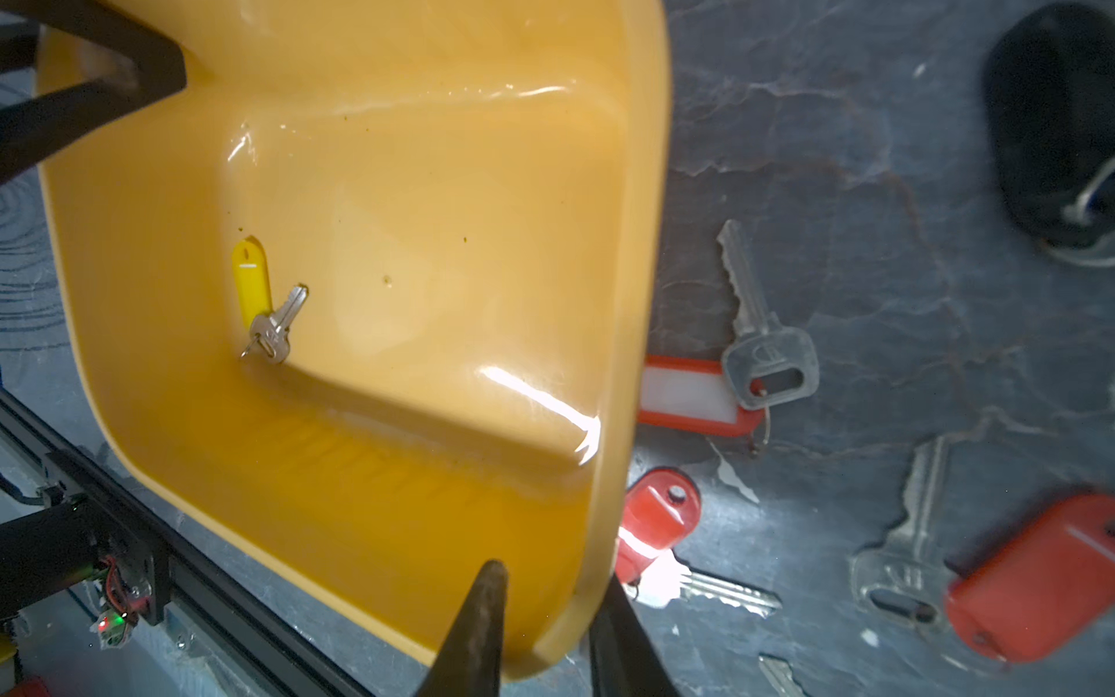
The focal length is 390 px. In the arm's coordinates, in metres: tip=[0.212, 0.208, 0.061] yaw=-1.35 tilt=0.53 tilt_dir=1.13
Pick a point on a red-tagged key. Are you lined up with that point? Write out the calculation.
Red-tagged key: pixel (664, 499)
Where the gripper would land: (611, 470)
Error right in the image ≈ 0.019 m
Error up in the image ≈ -0.005 m
Image right, in the arm's axes = (cos(yaw), sin(yaw)) = (cos(-1.35), sin(-1.35)) = (0.219, -0.976)
Image up, in the arm's axes = (-sin(yaw), cos(yaw)) = (0.976, 0.219)
Move = error right * image right + error up * image up = 0.019 * (0.219, -0.976) + (-0.005) * (0.976, 0.219) = (-0.001, -0.020) m
New position = tip + move = (0.212, 0.208) + (-0.001, -0.020) = (0.211, 0.188) m
Distance to move = sqrt((-0.001)^2 + (-0.020)^2) = 0.02002 m
Lined up (within 0.02 m)? 0.02002 >= 0.02, so no
